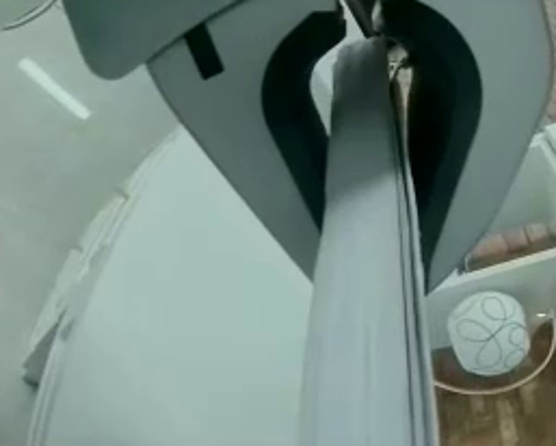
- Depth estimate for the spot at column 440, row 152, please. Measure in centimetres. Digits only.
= 8
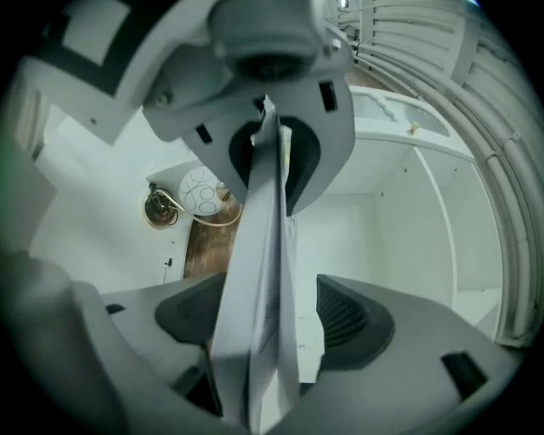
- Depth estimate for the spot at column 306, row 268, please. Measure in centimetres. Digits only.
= 37
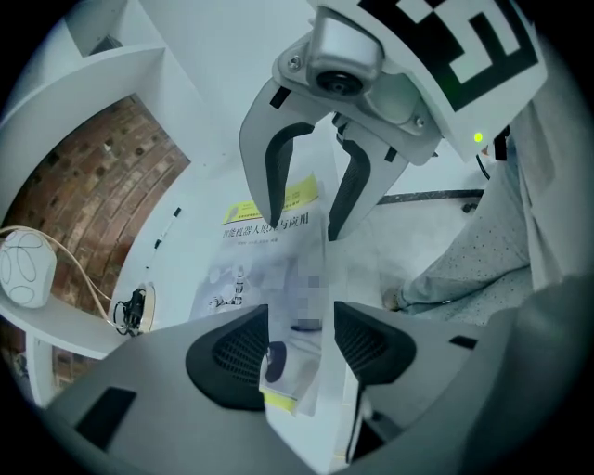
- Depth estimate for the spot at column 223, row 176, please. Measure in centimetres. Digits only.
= 41
